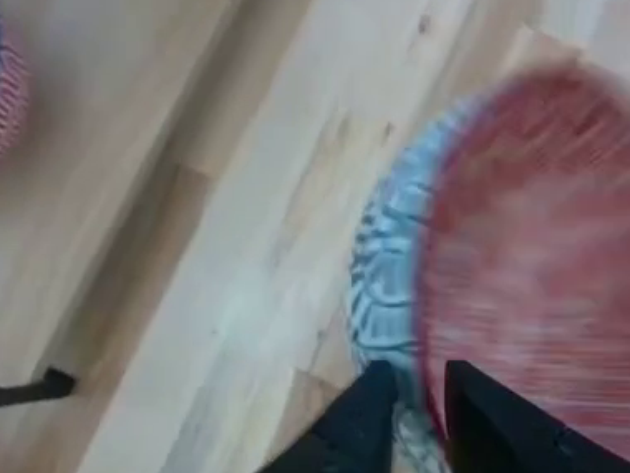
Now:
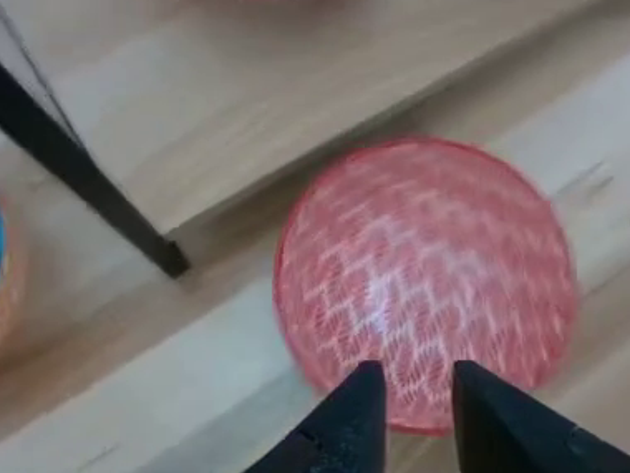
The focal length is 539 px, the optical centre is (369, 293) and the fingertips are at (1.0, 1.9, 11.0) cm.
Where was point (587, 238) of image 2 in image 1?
[355, 175]
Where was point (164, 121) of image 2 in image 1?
out of view
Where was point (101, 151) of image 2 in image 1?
out of view
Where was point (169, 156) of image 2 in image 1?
out of view
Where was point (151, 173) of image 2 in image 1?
out of view
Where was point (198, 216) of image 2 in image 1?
[51, 341]
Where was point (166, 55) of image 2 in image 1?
out of view
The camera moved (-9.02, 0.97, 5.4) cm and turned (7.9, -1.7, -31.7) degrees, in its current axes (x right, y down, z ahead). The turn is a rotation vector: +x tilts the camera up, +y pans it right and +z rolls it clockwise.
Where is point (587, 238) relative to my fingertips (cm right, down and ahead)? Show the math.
In image 1: (355, 175)
Lens distortion: small
Corrected for the turn = (355, 175) rotated by (-7.9, 1.7, 31.7) degrees = (413, 262)
Disparity in x = 413 − 587 = -174 px
Pixels from centre = 413 − 369 = 44 px
Depth = (focal length × move right − pixels from centre × move ahead) ÷ disparity = (539 × (-9.02) − 44 × 5.4) ÷ (-174) = (-4861.78 − 237.6) ÷ (-174) = -5099.38 ÷ (-174) = 29.3 cm
Right of the camera = (x − centre x) × depth ÷ focal length = (587 − 369) × 29.3 ÷ 539 = 11.9 cm
Down from the camera = (y − centre y) × depth ÷ focal length = (238 − 293) × 29.3 ÷ 539 = -3.0 cm
From the fingertips = (right, down, depth) − fingertips = (11.9, -3.0, 29.3) − (1.0, 1.9, 11.0) = (10.9, -4.9, 18.3) cm
Between the fingers? no
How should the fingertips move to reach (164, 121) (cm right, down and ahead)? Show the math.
In image 1: out of view, so can't triangulate
Estimated depth ≈ 23.4 cm
Right of the camera = (x − centre x) × depth ÷ focal length = (164 − 369) × 23.4 ÷ 539 = -8.9 cm
Down from the camera = (y − centre y) × depth ÷ focal length = (121 − 293) × 23.4 ÷ 539 = -7.5 cm
From the fingertips = (right, down, depth) − fingertips = (-8.9, -7.5, 23.4) − (1.0, 1.9, 11.0) = (-9.9, -9.4, 12.4) cm
Between the fingers? no
